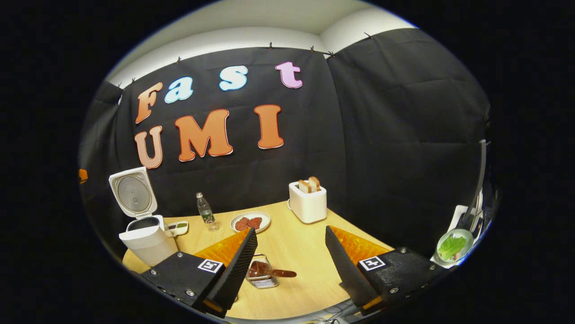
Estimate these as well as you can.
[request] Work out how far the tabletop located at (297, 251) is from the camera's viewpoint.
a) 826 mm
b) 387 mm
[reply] b
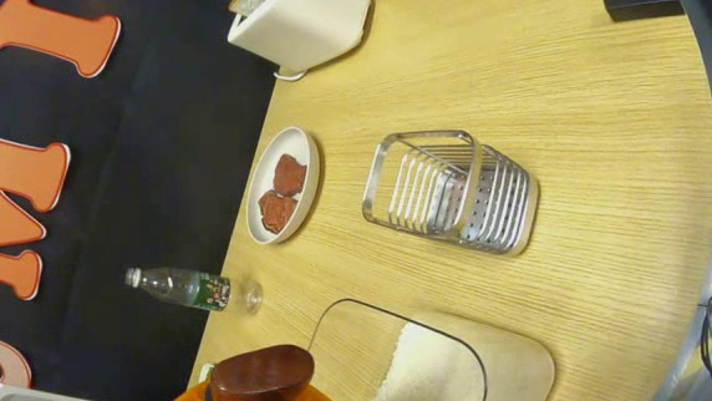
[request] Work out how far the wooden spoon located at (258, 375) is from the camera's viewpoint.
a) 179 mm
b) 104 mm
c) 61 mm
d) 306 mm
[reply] b
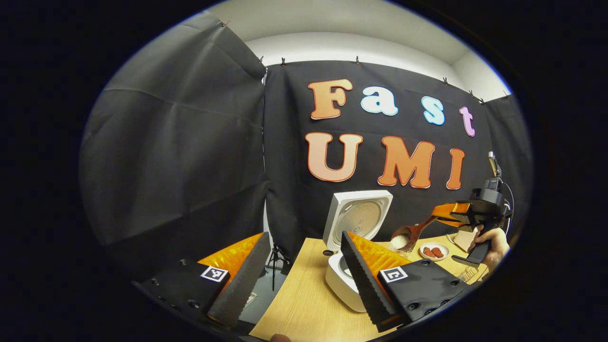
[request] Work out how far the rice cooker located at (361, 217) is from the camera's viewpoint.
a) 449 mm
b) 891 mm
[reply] a
